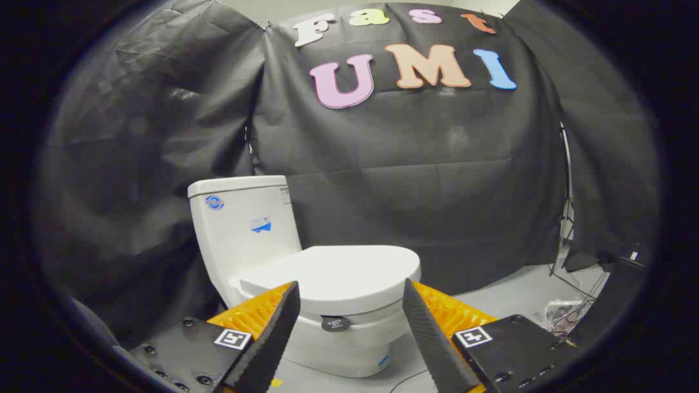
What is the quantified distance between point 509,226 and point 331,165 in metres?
0.764

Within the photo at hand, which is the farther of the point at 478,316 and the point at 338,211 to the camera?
the point at 338,211

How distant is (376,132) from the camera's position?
74.8cm

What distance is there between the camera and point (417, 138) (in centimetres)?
71.7

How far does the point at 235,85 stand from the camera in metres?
0.717

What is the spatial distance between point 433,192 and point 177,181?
83.8cm

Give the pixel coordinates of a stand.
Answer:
[564, 247]

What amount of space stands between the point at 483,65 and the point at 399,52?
39.8 cm

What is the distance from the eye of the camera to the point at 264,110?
2.789 feet

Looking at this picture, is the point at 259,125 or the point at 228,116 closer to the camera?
the point at 228,116

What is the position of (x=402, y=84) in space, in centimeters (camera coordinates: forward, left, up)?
(70.8, -20.3, 50.9)

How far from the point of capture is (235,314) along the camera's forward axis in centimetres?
8.6

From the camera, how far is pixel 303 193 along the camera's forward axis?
822 mm

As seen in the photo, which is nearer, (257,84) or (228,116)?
(228,116)

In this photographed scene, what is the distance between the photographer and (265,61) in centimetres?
85.9

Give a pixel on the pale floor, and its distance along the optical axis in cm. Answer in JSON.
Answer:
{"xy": [513, 292], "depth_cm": 58.6}

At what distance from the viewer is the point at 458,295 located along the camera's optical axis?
0.712m

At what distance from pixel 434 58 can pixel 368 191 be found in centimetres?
72.7

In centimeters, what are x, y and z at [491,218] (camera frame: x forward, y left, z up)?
(67.2, -53.8, -9.0)
